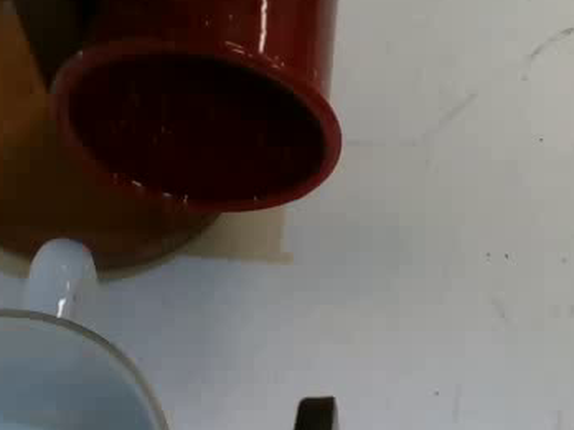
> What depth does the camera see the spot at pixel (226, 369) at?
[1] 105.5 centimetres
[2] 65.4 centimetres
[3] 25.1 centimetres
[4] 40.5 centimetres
[4]
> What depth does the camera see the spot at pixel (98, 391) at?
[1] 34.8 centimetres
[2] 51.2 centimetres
[1]
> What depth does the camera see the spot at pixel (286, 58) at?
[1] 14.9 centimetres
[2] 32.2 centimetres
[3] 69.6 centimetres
[2]
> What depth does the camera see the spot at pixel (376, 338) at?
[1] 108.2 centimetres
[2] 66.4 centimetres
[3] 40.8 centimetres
[3]
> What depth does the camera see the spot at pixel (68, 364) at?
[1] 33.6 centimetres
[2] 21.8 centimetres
[1]
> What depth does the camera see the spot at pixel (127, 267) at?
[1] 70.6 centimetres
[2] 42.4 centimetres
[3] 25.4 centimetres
[2]
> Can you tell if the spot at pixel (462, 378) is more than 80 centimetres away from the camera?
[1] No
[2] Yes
[1]
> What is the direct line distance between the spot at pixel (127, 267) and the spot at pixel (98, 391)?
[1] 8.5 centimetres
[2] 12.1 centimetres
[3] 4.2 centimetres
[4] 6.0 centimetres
[1]
